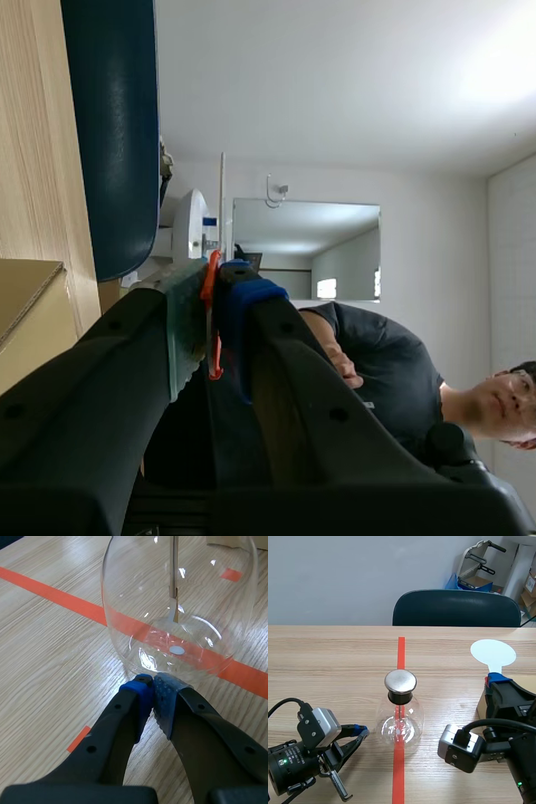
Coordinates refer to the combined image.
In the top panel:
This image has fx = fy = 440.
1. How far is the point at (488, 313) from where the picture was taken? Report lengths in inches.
Approximately 104.1 in.
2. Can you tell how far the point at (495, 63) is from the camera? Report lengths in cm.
Close to 158.2 cm.
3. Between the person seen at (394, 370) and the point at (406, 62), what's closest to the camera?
The person seen at (394, 370) is the nearer one.
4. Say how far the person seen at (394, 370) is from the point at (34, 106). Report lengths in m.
Somewhere around 0.886 m.
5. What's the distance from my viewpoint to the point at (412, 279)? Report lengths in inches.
I'd estimate 105.0 in.
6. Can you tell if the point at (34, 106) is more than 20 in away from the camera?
No
